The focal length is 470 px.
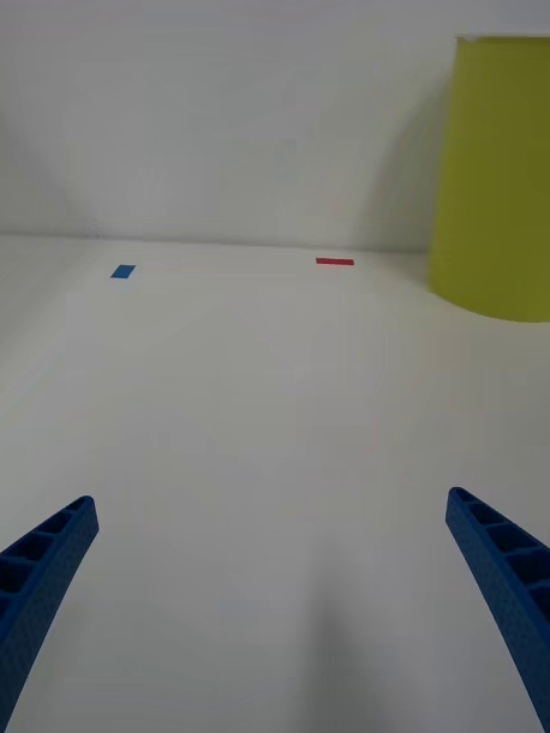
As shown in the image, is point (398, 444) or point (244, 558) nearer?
point (244, 558)

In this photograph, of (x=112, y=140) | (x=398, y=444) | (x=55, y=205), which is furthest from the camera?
(x=55, y=205)

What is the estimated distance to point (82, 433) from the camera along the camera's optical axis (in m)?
0.32

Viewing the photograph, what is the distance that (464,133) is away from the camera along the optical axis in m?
0.41

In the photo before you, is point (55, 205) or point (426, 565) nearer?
point (426, 565)

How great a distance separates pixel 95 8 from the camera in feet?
1.57

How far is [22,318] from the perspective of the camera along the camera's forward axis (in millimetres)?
441

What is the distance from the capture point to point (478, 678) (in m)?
0.20

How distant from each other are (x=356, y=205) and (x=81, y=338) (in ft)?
1.17

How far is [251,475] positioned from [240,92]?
430 mm

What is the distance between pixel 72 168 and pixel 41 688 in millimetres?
552

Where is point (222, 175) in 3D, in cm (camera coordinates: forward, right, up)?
(56.4, -6.2, 22.8)

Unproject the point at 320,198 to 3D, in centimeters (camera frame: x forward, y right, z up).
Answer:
(57.2, 5.5, 20.3)

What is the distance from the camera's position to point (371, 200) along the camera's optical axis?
0.57 m

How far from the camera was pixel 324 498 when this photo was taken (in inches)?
10.82

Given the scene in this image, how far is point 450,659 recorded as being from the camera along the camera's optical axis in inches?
7.95

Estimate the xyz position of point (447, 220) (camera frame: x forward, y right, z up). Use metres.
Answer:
(0.461, 0.169, 0.143)

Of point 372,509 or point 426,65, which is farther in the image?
point 426,65

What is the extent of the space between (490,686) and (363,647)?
0.175 feet

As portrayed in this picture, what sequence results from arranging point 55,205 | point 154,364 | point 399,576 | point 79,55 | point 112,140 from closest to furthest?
point 399,576, point 154,364, point 79,55, point 112,140, point 55,205

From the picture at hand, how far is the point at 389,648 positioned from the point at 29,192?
628 mm

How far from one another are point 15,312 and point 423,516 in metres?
0.41

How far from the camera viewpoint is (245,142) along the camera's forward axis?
0.54 meters
